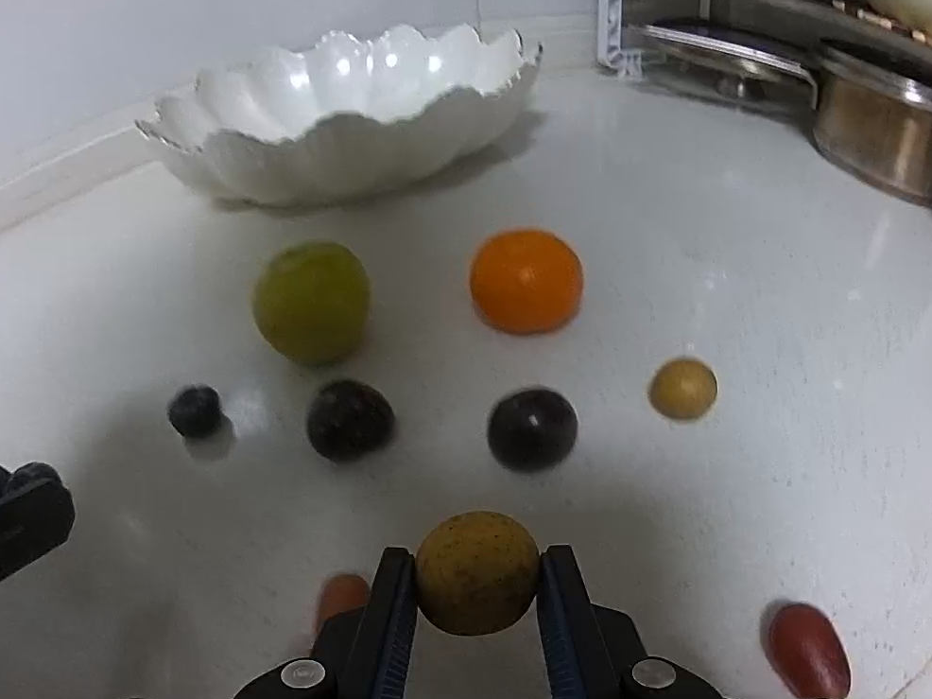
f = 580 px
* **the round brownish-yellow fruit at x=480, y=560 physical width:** 2.4 cm
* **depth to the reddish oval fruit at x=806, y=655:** 12.6 cm
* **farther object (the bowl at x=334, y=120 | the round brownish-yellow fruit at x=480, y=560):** The bowl
